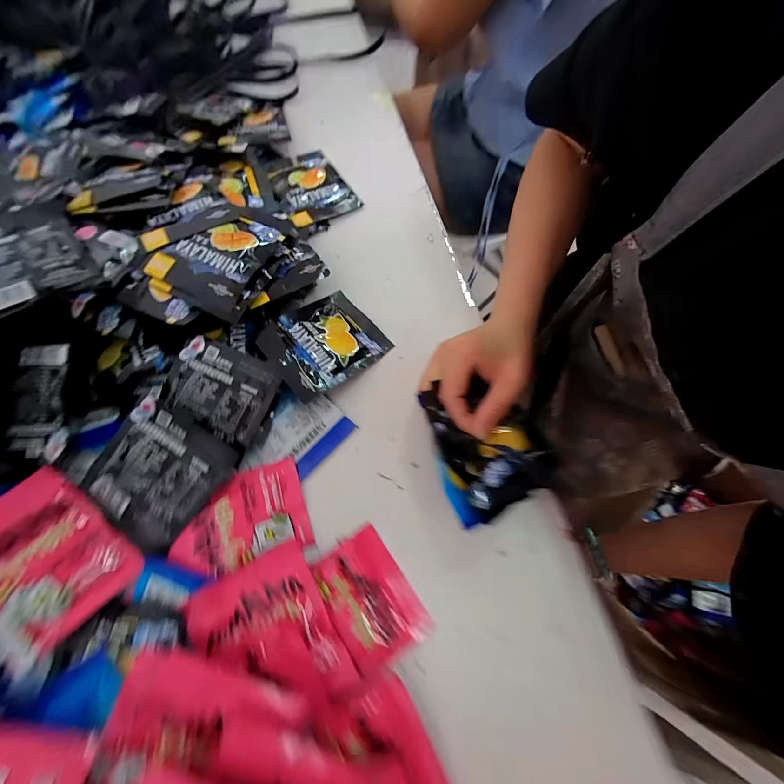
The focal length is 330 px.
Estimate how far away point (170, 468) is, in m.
0.255
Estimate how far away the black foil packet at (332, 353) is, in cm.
31.6
